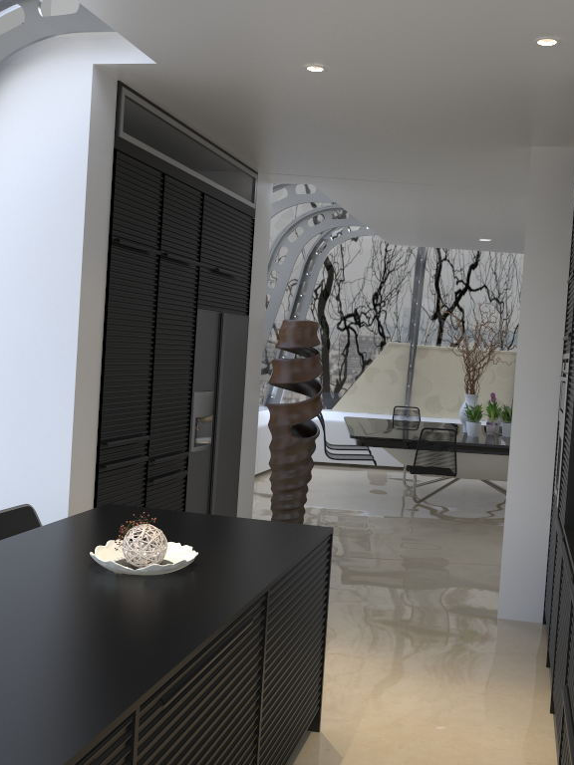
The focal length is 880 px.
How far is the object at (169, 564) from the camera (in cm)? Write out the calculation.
Endpoints: (90, 553), (196, 557)
Physical size: about 34.1 cm
Apparent size = sqrt((196 - 90)^2 + (557 - 553)^2) = 106 px
Depth = focal length * physical size / apparent size = 880 * 34.1 / 106 = 283.1 cm
